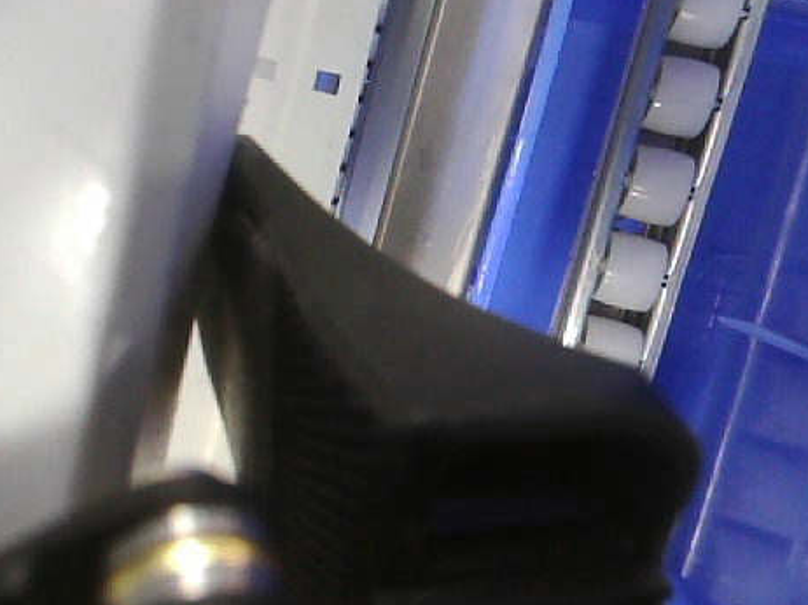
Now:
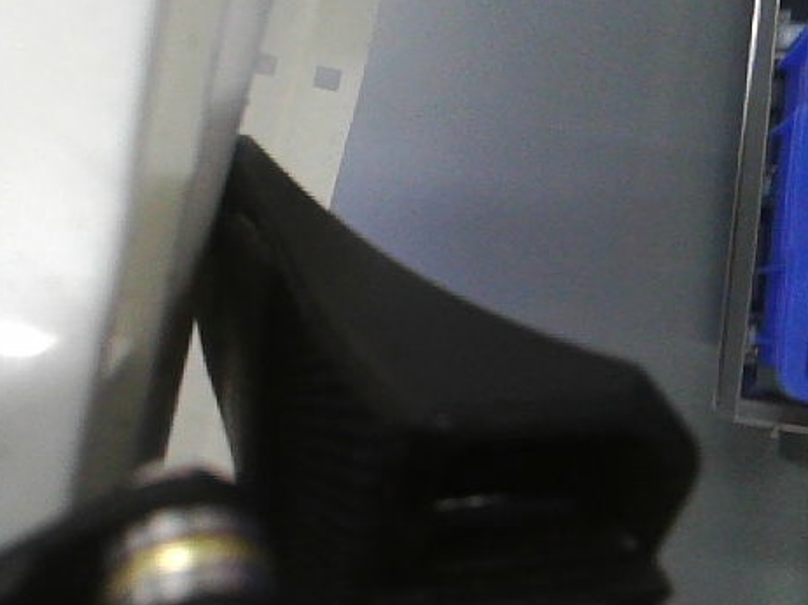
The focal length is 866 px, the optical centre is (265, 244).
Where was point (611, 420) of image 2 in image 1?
[608, 419]
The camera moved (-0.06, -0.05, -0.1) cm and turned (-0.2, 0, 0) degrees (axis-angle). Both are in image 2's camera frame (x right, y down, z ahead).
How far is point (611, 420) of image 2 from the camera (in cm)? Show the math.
In image 1: (608, 419)
Lens distortion: small
Without the rotation = (608, 419) rotated by (0.2, 0, 0) degrees = (608, 416)
Parallax in y = 416 - 420 = -4 px, too small to triangulate
Depth by eye: about 6.1 cm
